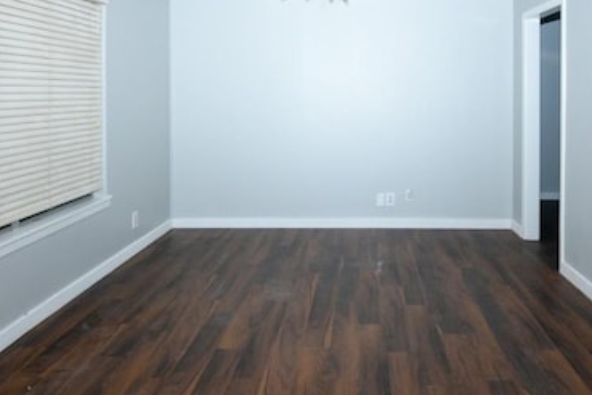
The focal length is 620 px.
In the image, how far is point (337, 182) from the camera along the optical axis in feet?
20.4

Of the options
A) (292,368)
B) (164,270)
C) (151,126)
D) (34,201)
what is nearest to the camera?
(292,368)

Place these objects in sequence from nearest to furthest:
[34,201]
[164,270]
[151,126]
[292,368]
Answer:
1. [292,368]
2. [34,201]
3. [164,270]
4. [151,126]

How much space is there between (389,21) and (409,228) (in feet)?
6.72

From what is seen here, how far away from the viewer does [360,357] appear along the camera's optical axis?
308cm

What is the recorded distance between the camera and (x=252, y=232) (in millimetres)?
6176

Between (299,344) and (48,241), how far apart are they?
5.57 feet

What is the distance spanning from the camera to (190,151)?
6.31 m

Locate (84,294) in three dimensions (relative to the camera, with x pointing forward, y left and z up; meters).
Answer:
(4.28, 1.40, -0.65)

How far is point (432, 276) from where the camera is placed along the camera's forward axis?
14.6 ft

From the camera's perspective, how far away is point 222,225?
636 cm

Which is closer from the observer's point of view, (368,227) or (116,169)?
(116,169)

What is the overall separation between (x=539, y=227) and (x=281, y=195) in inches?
100

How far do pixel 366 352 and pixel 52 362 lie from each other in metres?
1.56

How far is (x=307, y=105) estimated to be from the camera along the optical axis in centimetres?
616

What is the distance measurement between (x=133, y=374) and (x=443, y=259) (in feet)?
9.13

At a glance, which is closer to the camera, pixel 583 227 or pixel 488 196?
pixel 583 227

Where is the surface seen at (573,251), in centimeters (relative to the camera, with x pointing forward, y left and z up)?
(420, -196, -38)

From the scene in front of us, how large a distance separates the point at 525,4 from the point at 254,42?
258 cm

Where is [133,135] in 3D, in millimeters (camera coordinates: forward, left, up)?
(5331, 1342, 517)

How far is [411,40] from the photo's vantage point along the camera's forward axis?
19.5ft

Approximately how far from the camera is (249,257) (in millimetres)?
5155
